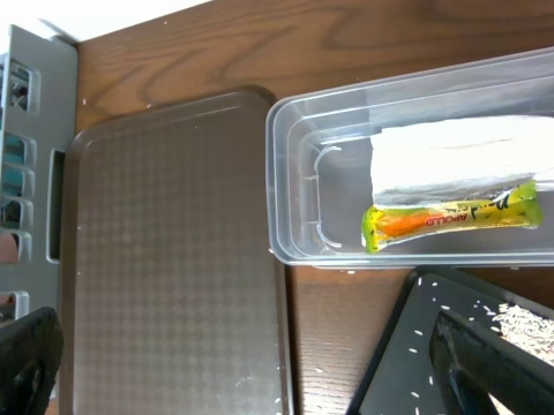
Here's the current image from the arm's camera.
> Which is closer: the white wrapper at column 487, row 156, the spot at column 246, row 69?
Closer: the white wrapper at column 487, row 156
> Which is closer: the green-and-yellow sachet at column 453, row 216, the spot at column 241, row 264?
Closer: the green-and-yellow sachet at column 453, row 216
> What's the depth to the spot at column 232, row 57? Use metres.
0.440 metres from the camera.
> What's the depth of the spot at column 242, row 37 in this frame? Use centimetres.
43.9 centimetres from the camera.
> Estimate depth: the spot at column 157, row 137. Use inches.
About 17.9 inches.
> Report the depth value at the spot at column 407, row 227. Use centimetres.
About 33.0 centimetres from the camera.
